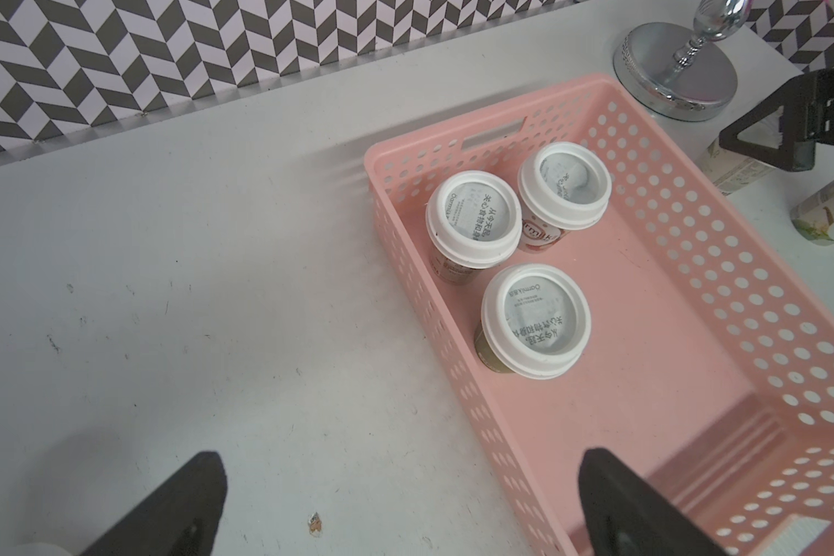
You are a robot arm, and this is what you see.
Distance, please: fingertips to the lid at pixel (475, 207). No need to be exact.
22 centimeters
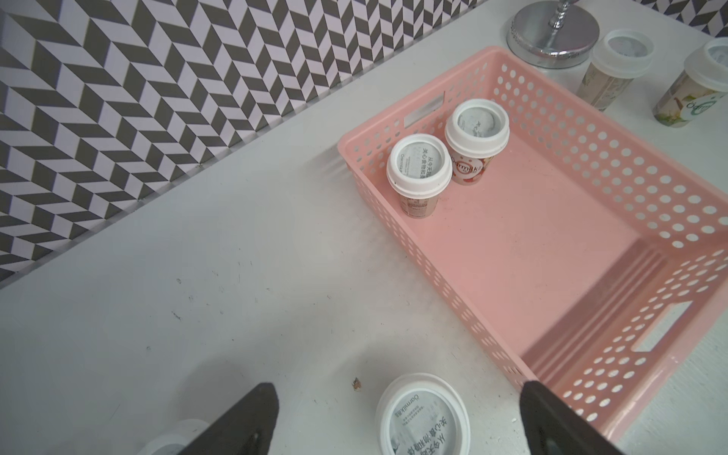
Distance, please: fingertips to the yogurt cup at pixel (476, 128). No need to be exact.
30 centimeters
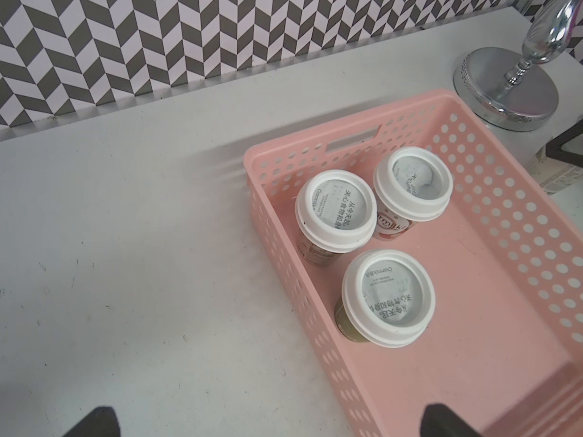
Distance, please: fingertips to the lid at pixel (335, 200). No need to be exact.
22 centimeters
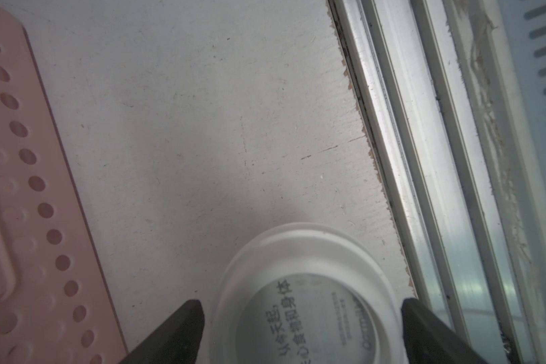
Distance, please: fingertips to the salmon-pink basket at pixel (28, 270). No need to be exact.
13 centimeters
